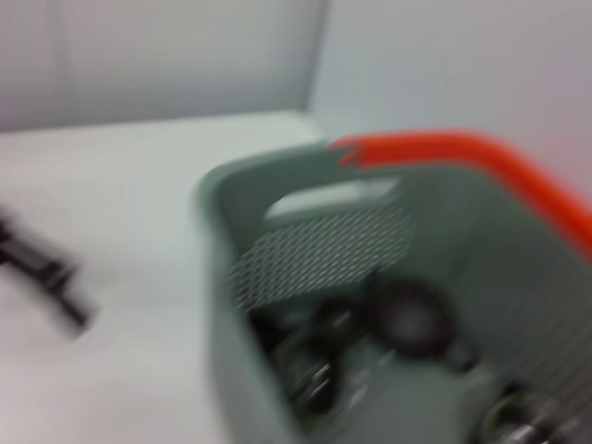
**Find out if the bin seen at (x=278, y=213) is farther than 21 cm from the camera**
yep

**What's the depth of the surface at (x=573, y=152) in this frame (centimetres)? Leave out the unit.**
43.3

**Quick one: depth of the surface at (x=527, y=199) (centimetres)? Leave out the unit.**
44.3

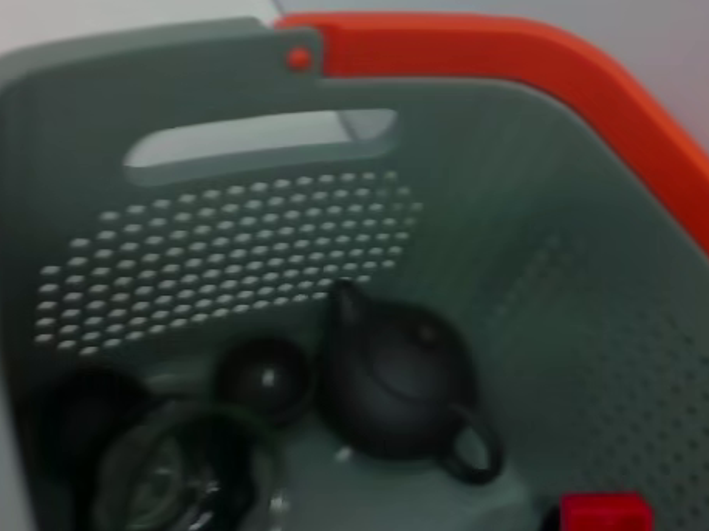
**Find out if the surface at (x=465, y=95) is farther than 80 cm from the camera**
nope

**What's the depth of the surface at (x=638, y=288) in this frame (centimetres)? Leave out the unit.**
39.9

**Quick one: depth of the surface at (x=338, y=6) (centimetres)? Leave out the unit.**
63.4

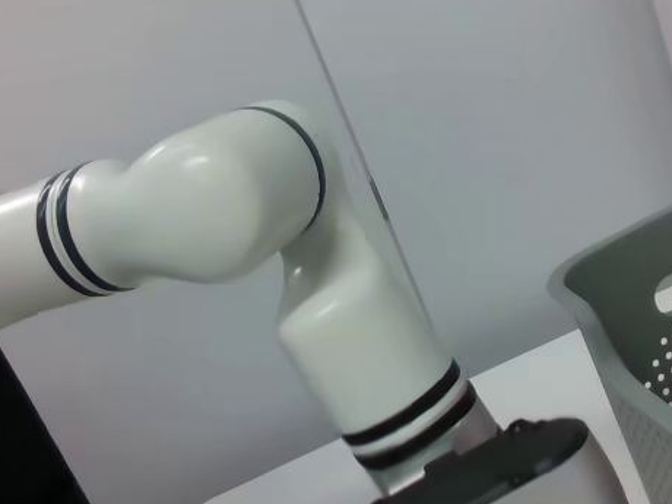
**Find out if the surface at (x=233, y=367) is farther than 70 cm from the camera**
yep

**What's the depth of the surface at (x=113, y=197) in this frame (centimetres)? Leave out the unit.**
40.6

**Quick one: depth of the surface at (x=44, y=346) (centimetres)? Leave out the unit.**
89.7

